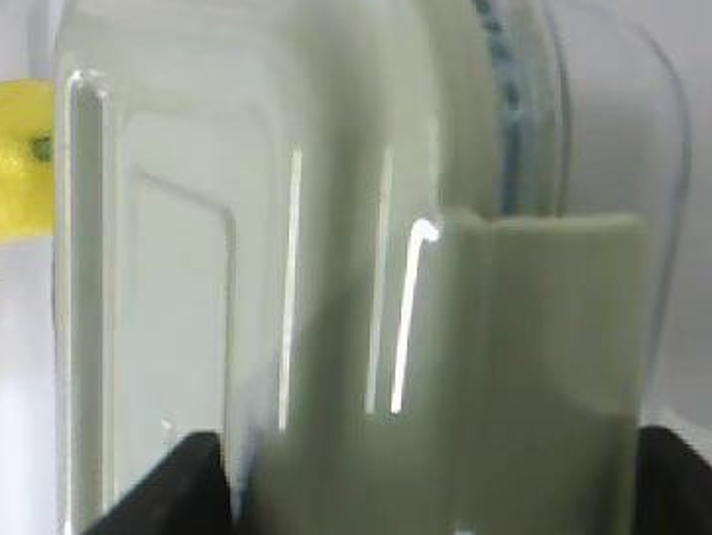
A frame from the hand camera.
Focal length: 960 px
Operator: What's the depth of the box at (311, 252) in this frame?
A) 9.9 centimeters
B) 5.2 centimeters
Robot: A
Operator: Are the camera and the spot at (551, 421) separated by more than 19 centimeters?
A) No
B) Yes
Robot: A
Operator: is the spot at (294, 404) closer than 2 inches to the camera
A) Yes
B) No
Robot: B
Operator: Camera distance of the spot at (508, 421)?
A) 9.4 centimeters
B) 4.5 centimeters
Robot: A
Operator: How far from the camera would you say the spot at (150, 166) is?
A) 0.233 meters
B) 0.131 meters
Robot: B
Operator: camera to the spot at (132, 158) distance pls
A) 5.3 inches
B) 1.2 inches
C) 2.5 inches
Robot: A
